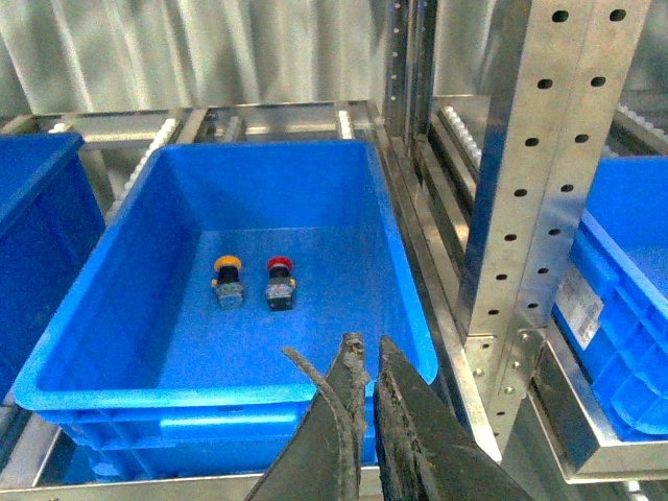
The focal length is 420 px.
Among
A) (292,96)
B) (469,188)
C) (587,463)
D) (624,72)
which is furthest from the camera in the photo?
(292,96)

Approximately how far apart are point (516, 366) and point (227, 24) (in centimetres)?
102.2

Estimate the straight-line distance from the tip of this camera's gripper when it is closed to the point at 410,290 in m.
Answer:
0.284

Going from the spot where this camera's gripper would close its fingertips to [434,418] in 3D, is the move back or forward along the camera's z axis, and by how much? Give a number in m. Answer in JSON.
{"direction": "back", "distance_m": 0.029}

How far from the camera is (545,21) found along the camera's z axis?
0.291 m

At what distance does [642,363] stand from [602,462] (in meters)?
0.128

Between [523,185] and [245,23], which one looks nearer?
[523,185]

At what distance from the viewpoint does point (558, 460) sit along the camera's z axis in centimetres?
48.5

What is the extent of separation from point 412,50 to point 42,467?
3.239 ft

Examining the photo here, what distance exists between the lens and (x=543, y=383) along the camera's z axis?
0.512 metres

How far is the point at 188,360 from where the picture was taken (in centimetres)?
52.3

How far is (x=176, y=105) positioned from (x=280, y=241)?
0.672 metres

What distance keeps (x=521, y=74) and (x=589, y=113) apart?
2.85 inches

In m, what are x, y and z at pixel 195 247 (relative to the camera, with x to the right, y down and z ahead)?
(-0.234, -0.013, 0.701)

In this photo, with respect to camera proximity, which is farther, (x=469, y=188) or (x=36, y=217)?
(x=469, y=188)

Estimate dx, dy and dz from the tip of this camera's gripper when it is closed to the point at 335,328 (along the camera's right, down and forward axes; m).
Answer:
(-0.006, 0.073, 0.449)

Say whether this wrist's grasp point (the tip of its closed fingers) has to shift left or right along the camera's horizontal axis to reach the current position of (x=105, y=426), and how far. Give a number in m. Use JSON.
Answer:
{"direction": "left", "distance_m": 0.196}

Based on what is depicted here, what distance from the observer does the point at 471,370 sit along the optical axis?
51.2 centimetres

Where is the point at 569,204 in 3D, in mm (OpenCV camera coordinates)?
(220, -48, 387)

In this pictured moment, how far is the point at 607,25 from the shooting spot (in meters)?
0.297

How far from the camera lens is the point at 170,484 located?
1.284 ft

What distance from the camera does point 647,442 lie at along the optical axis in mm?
408

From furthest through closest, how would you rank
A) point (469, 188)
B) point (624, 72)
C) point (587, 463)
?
point (469, 188), point (587, 463), point (624, 72)

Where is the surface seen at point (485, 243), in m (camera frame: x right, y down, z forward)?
(0.149, -0.012, 0.410)

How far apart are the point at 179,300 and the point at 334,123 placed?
2.279 ft

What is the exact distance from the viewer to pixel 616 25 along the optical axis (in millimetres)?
298

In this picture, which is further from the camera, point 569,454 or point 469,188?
point 469,188
